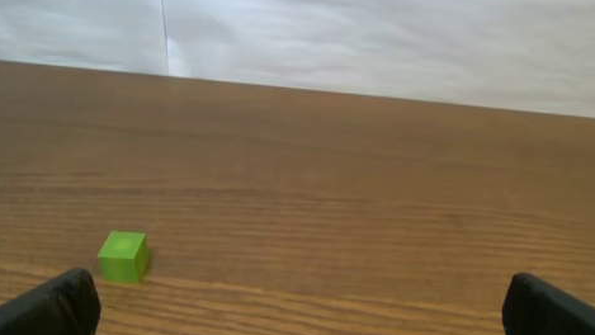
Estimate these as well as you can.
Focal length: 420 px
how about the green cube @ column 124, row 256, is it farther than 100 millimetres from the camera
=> yes
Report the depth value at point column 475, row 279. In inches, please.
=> 13.2 inches
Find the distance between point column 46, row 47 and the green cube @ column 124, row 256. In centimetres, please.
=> 49.2 centimetres
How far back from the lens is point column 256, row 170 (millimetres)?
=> 445 millimetres
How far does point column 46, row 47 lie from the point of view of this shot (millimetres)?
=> 632 millimetres
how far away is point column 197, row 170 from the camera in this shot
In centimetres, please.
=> 43.7 centimetres
